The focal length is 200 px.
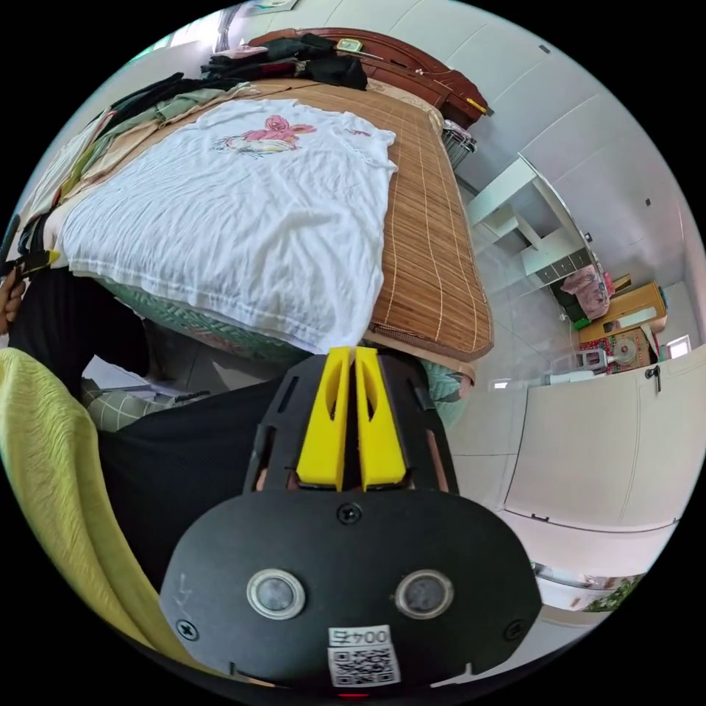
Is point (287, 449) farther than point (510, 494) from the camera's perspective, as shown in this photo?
No

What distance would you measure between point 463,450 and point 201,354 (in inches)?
52.47

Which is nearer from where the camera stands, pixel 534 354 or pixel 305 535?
pixel 305 535

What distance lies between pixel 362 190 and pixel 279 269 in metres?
0.204

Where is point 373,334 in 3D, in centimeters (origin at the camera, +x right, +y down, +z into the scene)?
(2.0, -2.6, 21.7)

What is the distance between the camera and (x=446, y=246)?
0.314 m

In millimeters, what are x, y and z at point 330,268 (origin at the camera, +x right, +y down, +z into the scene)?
(-24, -89, 190)

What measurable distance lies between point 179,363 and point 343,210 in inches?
31.18

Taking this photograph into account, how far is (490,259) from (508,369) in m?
0.992

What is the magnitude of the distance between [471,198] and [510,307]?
4.308 ft

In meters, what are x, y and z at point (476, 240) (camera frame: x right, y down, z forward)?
(1.061, -1.030, 1.439)

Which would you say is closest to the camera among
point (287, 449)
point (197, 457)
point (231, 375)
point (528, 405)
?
point (287, 449)

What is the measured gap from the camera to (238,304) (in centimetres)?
18.1

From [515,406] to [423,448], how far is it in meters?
1.651

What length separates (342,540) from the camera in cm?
3.8

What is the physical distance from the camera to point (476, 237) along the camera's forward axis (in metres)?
1.460

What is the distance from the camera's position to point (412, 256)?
25.6cm

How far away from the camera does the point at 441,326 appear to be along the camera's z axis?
0.237 meters

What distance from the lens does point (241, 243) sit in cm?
16.7

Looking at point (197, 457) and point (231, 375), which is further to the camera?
point (231, 375)

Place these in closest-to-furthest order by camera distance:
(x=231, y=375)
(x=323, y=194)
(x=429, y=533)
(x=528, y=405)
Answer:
(x=429, y=533) → (x=323, y=194) → (x=231, y=375) → (x=528, y=405)

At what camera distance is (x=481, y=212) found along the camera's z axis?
1.336m

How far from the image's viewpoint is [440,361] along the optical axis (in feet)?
0.792
